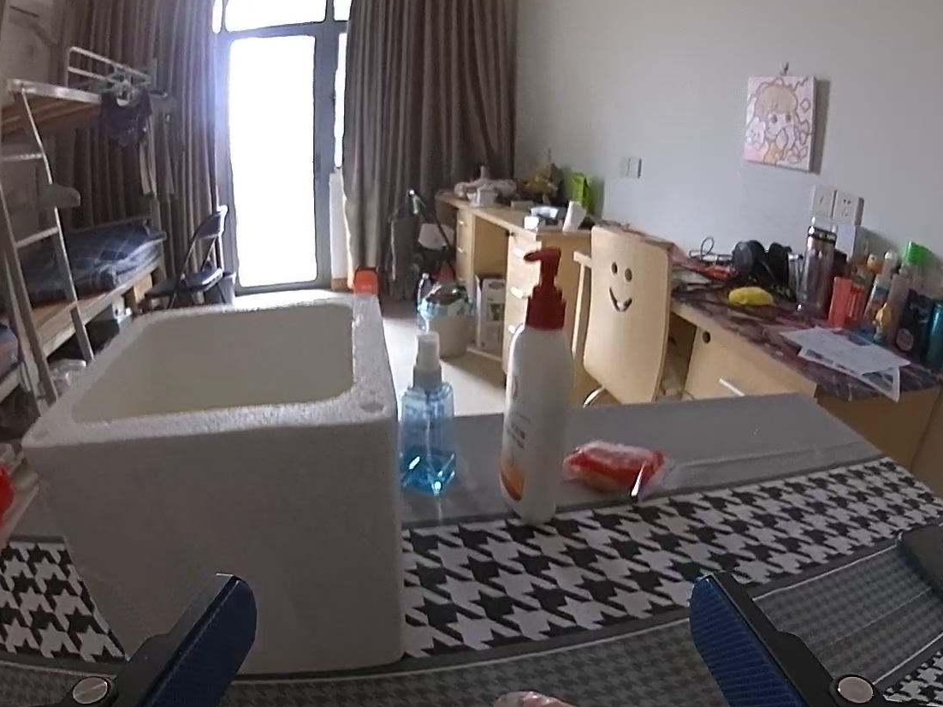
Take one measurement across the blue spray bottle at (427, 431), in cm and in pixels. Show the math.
True span ≈ 13.1 cm
Endpoints: (427, 330), (427, 494)
Span in the image = 494 - 330 = 164 px
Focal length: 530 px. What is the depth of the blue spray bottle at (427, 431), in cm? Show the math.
Distance = focal length · true span / span in the image = 530 · 13.1 / 164 = 42.3 cm
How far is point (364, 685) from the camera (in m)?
0.26
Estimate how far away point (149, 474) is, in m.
0.18
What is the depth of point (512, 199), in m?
2.74
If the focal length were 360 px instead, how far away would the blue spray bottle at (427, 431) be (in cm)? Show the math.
Distance = focal length · true span / span in the image = 360 · 13.1 / 164 = 28.8 cm
